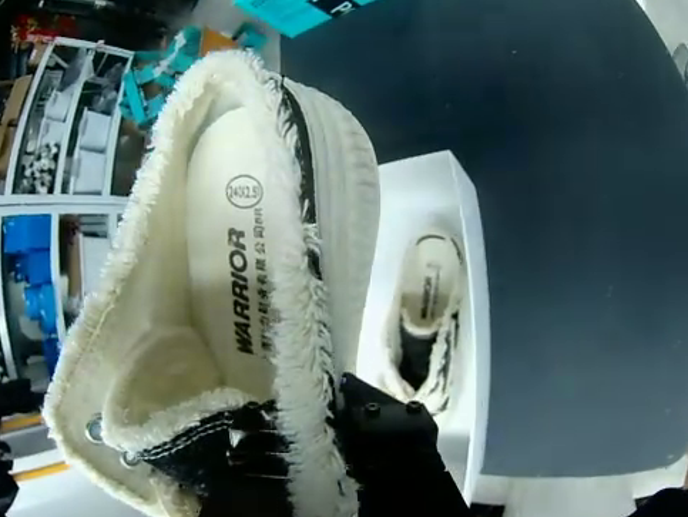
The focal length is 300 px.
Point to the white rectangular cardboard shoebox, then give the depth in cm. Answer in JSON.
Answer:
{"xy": [430, 192], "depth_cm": 34.6}

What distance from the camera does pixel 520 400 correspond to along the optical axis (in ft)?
0.983

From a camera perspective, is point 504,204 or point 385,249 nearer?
point 504,204

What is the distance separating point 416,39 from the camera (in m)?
0.355

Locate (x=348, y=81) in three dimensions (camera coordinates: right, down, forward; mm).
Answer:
(9, -281, 420)

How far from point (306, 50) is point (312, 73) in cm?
6.4

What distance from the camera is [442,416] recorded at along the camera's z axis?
0.316 m

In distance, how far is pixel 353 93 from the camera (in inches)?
16.37

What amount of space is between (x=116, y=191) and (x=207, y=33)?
1.117 metres

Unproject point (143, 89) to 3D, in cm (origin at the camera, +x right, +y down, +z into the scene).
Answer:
(-106.5, -93.5, 116.5)

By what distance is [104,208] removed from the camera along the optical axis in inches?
56.16

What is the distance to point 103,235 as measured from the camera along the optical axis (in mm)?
1440

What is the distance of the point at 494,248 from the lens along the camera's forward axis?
323 mm

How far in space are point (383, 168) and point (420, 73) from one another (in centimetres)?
22.9

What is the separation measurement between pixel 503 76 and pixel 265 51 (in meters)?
1.766

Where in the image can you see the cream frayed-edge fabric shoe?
(254, 291)

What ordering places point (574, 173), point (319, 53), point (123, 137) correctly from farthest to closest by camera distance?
point (123, 137), point (319, 53), point (574, 173)

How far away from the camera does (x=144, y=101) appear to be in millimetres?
1175

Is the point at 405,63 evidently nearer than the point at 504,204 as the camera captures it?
No
